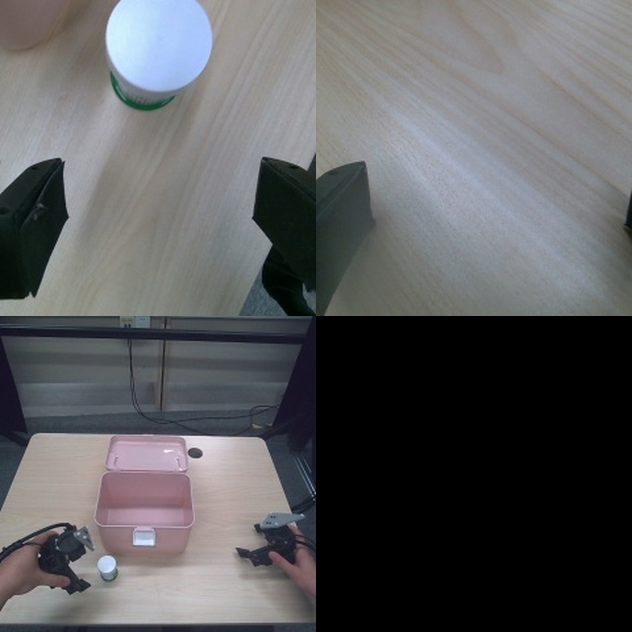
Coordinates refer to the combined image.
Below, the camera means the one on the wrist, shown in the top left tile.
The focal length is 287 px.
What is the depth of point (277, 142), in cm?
16.8
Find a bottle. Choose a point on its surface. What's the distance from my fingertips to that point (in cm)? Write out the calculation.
Where the fingertips would meet: pixel (157, 177), depth ≈ 11.4 cm
Bottle: pixel (157, 49), depth ≈ 10.8 cm
Forward = object depth − fingertip depth = 10.8 − 11.4 = -0.6 cm
Right of the fingertips ≈ 0.0 cm
Down from the fingertips ≈ -4.9 cm
Straight-line distance = √(forward² + right² + down²) = √((-0.6)² + 0.0² + (-4.9)²) = 4.9 cm
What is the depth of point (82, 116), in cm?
15.9
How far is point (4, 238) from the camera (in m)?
0.066
